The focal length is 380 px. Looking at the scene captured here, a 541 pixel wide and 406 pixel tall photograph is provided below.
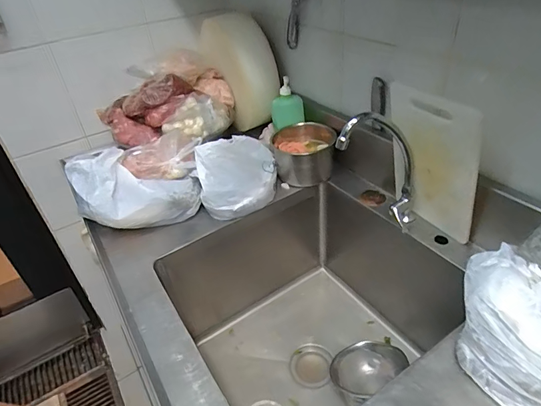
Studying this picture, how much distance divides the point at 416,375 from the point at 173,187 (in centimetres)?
64.1

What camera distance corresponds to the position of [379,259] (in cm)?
111.4

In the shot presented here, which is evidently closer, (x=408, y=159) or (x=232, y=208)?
(x=408, y=159)

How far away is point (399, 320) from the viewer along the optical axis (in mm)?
1083

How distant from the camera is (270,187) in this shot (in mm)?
1001

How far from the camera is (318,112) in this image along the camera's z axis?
112.4 centimetres

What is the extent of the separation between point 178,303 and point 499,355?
722 millimetres

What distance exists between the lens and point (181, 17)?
125.1 cm

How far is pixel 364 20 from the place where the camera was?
98.3 cm

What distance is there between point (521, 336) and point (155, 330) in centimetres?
59.1

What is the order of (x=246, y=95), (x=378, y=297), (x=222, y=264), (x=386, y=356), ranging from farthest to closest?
(x=246, y=95) → (x=378, y=297) → (x=222, y=264) → (x=386, y=356)

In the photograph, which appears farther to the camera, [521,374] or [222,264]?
[222,264]

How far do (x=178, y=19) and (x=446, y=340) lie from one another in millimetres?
1188

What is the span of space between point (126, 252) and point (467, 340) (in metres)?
0.729

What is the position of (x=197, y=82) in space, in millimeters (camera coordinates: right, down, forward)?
(-227, -374, 1168)

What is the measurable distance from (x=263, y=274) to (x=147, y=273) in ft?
1.218

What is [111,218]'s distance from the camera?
869 millimetres

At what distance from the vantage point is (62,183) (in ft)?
4.388

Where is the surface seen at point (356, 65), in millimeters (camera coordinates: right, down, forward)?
(233, -370, 1015)

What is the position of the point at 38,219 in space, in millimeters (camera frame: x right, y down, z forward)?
(-807, 57, 1308)

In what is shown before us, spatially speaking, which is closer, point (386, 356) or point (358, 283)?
point (386, 356)

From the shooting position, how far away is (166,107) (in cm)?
106.7

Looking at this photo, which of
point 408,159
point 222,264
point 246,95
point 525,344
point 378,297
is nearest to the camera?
point 525,344
